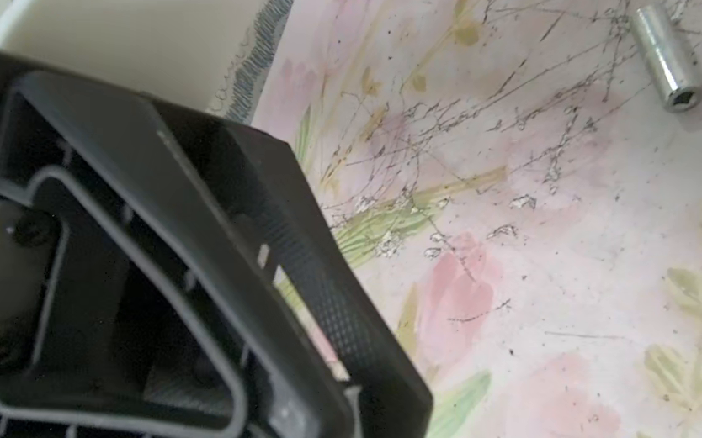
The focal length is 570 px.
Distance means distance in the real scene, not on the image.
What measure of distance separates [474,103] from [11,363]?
29.6 cm

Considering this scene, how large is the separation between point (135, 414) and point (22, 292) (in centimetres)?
3.5

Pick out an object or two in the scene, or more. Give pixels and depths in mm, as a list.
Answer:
- loose socket (667,60): 235 mm
- mat (552,286): 274 mm

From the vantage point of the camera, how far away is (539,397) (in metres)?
0.27

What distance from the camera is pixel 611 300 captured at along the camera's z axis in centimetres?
24.6

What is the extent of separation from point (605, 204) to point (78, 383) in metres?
0.23

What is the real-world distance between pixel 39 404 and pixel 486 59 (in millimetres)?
313

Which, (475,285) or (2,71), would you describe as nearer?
(2,71)

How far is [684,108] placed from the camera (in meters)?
0.23

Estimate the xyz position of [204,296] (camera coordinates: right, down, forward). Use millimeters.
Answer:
(-26, 13, 104)

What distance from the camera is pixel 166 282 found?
0.341 feet

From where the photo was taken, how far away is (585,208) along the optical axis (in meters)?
0.27

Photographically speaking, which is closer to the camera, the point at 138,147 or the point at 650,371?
the point at 138,147

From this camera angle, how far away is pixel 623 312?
240 millimetres

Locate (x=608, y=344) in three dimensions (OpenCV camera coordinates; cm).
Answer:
(11.4, 5.1, 24.2)

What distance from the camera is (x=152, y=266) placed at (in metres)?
0.10

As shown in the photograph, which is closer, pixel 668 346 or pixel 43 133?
pixel 43 133

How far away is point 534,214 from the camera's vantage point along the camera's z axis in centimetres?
29.4
